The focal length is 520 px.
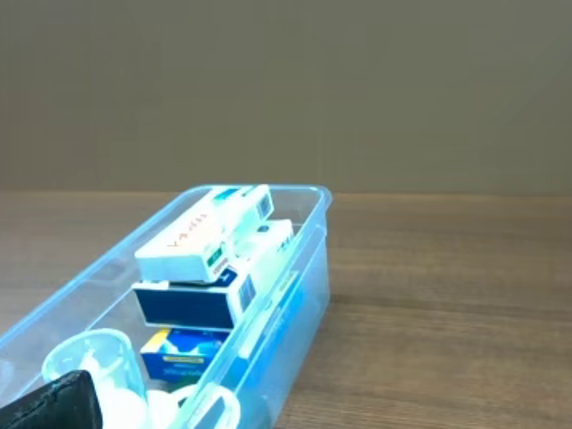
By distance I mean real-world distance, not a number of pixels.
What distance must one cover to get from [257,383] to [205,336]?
84mm

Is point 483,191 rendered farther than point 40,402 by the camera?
Yes

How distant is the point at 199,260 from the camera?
343mm

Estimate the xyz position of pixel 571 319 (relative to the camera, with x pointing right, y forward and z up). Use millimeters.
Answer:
(219, 373, -81)

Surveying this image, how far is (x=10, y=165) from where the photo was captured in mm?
824

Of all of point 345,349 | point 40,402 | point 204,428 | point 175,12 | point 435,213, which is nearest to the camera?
point 40,402

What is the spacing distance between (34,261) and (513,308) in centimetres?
50.5

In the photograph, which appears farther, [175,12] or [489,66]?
[175,12]

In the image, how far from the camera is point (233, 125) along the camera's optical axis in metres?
0.665

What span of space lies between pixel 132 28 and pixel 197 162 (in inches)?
7.05

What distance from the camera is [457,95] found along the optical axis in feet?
1.804

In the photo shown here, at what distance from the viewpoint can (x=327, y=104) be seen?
608 millimetres

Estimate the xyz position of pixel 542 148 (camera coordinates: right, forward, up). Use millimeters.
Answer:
(286, 544, 74)

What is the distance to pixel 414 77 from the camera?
0.559 metres

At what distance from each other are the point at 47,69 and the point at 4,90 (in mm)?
85

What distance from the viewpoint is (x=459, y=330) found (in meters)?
0.386

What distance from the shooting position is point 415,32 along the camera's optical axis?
535 millimetres

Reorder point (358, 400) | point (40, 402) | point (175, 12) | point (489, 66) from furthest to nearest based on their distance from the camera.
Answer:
point (175, 12)
point (489, 66)
point (358, 400)
point (40, 402)

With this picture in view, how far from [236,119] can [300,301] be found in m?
0.351

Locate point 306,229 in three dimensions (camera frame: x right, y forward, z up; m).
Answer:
(0.016, 0.369, -0.011)

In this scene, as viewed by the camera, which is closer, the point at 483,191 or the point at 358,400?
the point at 358,400

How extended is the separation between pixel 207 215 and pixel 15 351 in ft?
0.477

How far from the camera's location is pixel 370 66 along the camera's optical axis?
1.866ft
